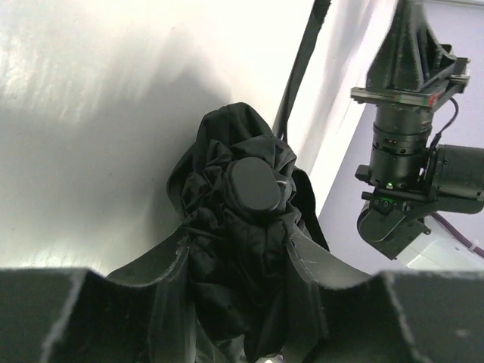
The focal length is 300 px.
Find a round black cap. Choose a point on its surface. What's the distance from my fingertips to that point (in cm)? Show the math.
Where the fingertips would meet: pixel (240, 216), depth ≈ 14.9 cm
Round black cap: pixel (253, 187), depth ≈ 10.2 cm
Forward = object depth - fingertip depth = 10.2 - 14.9 = -4.7 cm
Right of the fingertips ≈ 0.5 cm
Down from the fingertips ≈ -1.6 cm
Distance = √(forward² + right² + down²) = √((-4.7)² + 0.5² + (-1.6)²) = 5.0 cm
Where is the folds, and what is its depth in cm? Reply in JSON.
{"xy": [242, 250], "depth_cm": 9.8}
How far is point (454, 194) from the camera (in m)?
0.306
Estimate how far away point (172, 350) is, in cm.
7.4
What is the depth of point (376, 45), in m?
0.499
